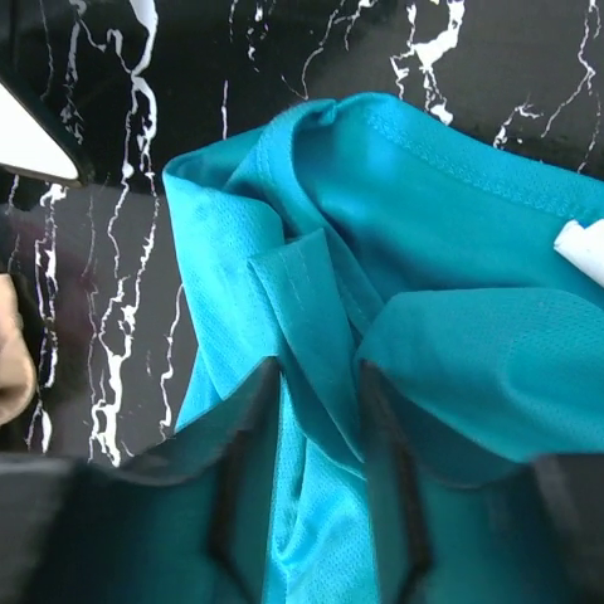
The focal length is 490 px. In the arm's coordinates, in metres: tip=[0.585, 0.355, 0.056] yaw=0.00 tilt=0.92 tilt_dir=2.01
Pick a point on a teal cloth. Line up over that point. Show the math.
Teal cloth: at (349, 232)
Going straight down, the gripper lands at: (316, 371)
Gap right in the picture ≈ 0.003 m
Gap up in the picture ≈ 0.043 m
Picture right, in the arm's axes = (cos(yaw), sin(yaw)) = (cos(0.00), sin(0.00)) = (1.000, 0.000)
Picture up, in the arm's axes = (-sin(yaw), cos(yaw)) = (0.000, 1.000)
Move = gap right × picture right + gap up × picture up = 0.003 × (1.000, 0.000) + 0.043 × (0.000, 1.000) = (0.003, 0.043) m
New position = tip + move = (0.585, 0.355) + (0.003, 0.043) = (0.588, 0.398) m
Distance to move = √(0.003² + 0.043²) = 0.043 m
Lined up before moving (within 0.02 m)? 0.043 ≥ 0.02, so no
